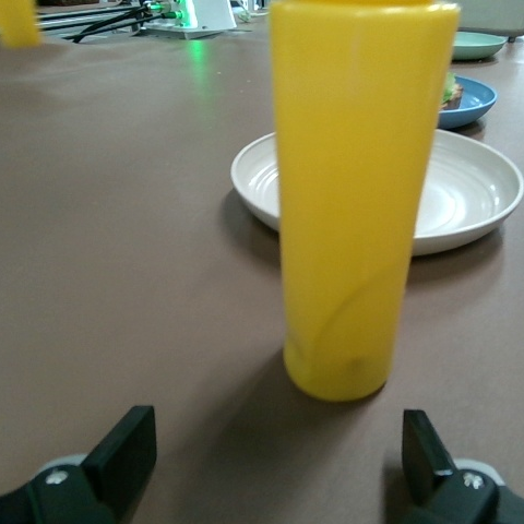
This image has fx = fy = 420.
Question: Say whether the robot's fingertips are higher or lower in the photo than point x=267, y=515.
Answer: Higher.

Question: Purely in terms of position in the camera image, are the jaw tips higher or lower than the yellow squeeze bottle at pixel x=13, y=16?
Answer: Lower.

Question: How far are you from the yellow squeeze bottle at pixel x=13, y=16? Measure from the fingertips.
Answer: 14.3 centimeters.

